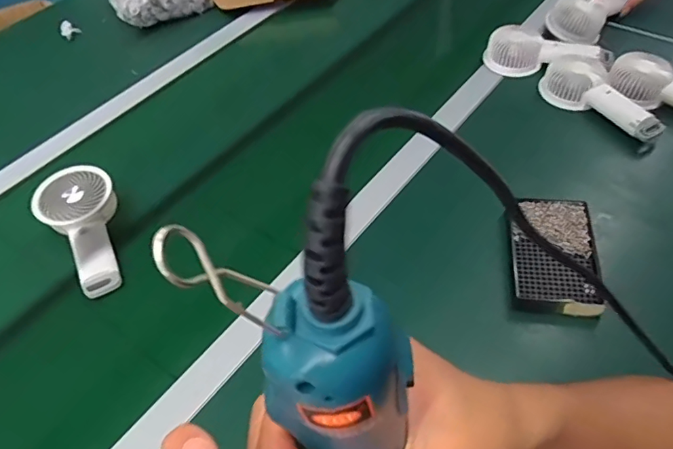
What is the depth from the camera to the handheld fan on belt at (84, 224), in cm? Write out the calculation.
Opposite edges: (51, 175), (121, 285)
True size across the line of sight ≈ 15.6 cm
Size in pixels = √((121 - 51)² + (285 - 175)²) = 130 px
Focal length ≈ 500 px
Distance = focal length · true size / size in pixels = 500 · 15.6 / 130 = 60.0 cm
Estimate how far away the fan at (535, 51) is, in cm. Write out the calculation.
Opposite edges: (489, 35), (607, 65)
True size across the line of sight ≈ 18.6 cm
Size in pixels = √((607 - 489)² + (65 - 35)²) = 122 px
Distance = focal length · true size / size in pixels = 500 · 18.6 / 122 = 76.2 cm
